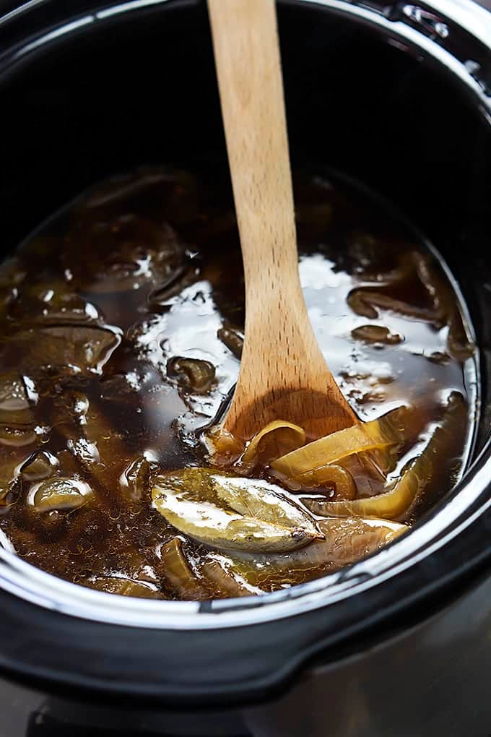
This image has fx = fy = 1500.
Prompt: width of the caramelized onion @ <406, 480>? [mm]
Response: 9 millimetres

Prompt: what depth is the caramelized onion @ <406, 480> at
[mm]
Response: 548 millimetres

